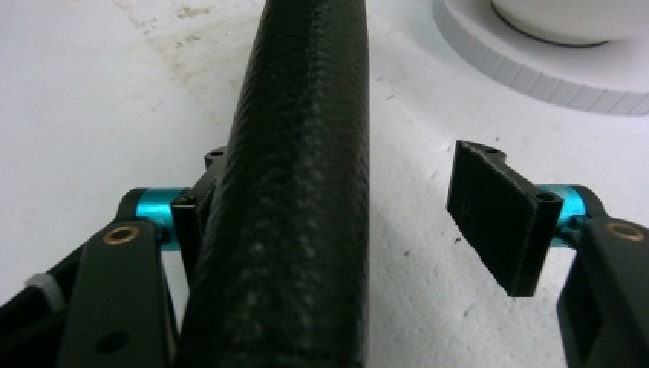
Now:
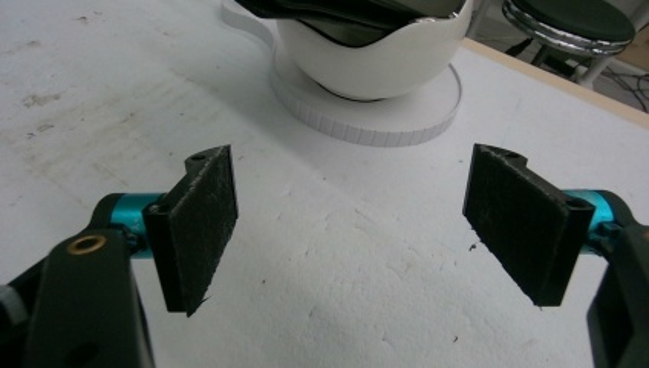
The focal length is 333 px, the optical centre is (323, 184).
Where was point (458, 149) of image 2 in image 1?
out of view
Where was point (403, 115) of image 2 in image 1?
[629, 70]
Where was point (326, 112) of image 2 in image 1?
[512, 54]
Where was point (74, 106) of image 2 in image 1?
[220, 21]
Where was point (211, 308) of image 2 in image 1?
hidden
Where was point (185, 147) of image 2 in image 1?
hidden
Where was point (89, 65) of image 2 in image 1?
out of view
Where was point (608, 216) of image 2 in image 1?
on the gripper
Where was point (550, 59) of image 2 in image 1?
out of view
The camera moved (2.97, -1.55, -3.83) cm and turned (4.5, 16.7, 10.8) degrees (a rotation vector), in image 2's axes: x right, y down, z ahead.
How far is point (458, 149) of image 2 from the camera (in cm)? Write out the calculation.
In image 1: out of view, so can't triangulate
Depth ≈ 25.7 cm
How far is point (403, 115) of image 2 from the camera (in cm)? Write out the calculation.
In image 1: (629, 70)
Lens distortion: small
Corrected for the turn = (629, 70) rotated by (-4.5, -16.7, -10.8) degrees = (462, 79)
Parallax in x = 462 − 403 = 59 px
Pixels from centre = 462 − 323 = 139 px
Depth = (focal length × move right − pixels from centre × move ahead) ÷ parallax = (333 × 2.97 − 139 × (-3.83)) ÷ 59 = (989.01 − (-532.37)) ÷ 59 = 1521.38 ÷ 59 = 25.8 cm
